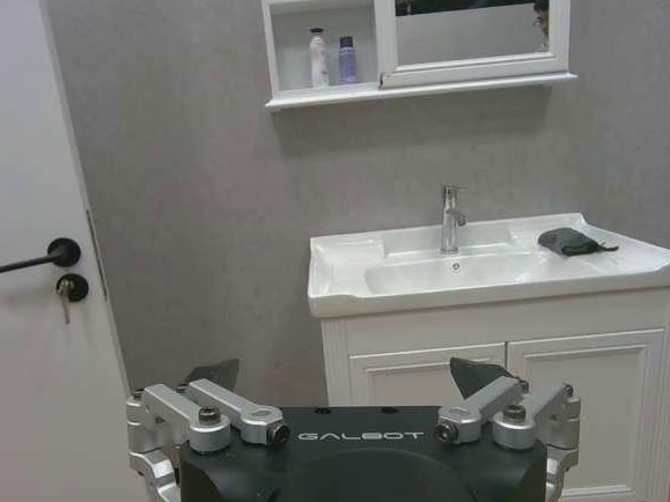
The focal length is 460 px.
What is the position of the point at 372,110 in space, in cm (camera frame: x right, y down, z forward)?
(9.9, -37.5, 122.3)

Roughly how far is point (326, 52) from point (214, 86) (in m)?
0.31

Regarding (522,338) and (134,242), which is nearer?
(522,338)

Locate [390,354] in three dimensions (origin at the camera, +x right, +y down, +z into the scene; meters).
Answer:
(0.111, 0.208, 0.908)

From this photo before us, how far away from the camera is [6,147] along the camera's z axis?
70.9 centimetres

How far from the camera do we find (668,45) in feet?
3.97

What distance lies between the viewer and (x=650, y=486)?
39.62 inches

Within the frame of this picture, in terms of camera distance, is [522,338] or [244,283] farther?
[244,283]

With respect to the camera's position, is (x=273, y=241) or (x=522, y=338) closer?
(x=522, y=338)

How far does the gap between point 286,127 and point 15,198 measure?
680 millimetres

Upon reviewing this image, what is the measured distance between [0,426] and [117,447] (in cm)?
20.6

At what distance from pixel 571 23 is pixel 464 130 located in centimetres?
36.9

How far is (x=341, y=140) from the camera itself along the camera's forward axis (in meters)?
1.24

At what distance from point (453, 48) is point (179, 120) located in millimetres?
724

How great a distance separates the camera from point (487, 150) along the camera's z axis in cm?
125.8

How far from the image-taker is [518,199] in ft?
4.24

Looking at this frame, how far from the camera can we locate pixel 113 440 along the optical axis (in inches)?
32.52

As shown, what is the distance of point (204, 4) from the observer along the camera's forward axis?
1.15 metres

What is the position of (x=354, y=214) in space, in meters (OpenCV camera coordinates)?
(0.055, -0.102, 1.286)

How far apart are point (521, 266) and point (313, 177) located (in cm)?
59.6

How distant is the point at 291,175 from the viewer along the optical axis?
4.115 feet
